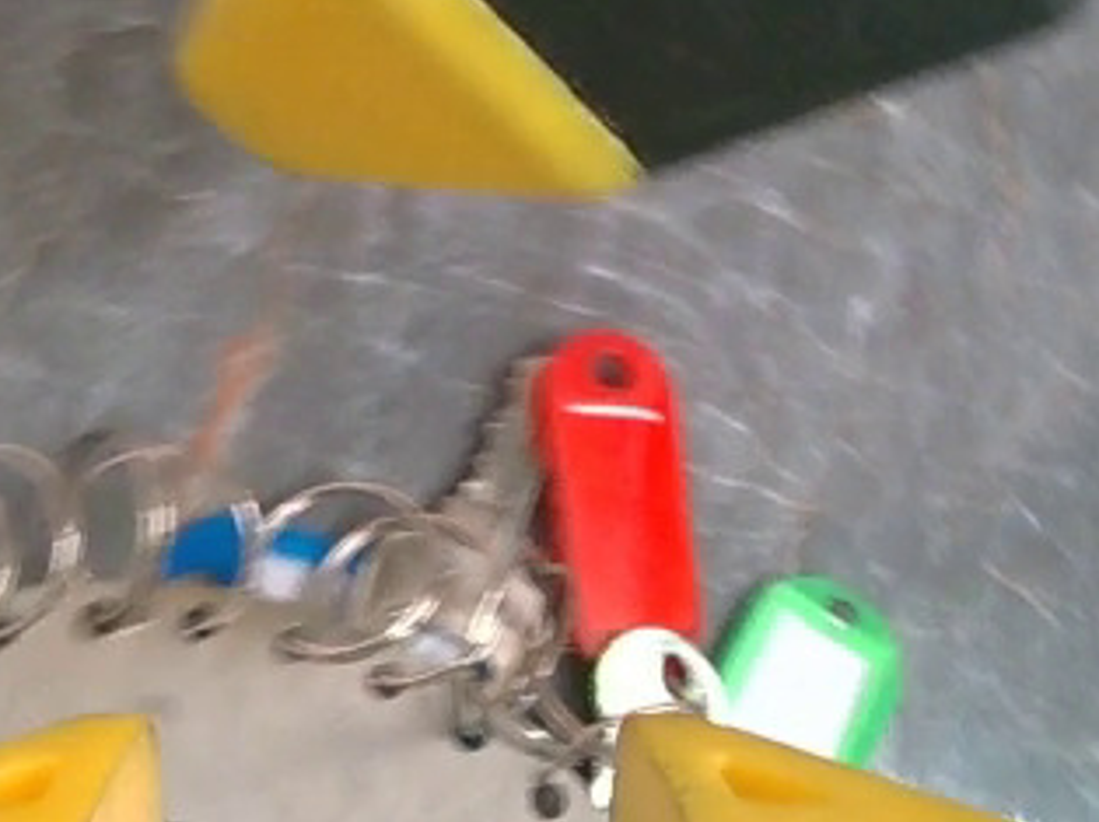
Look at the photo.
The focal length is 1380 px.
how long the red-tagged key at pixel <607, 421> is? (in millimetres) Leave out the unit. 41
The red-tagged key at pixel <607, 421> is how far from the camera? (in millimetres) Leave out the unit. 189
